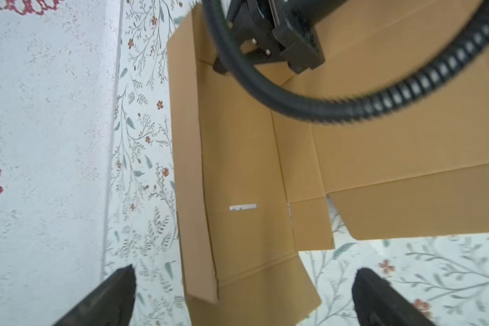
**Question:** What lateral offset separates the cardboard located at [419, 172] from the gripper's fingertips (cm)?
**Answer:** 15 cm to the right

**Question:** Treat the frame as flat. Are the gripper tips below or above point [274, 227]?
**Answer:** below

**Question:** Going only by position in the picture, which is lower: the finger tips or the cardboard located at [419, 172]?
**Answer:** the finger tips

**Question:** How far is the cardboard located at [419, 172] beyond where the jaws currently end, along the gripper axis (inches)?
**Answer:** 4 in

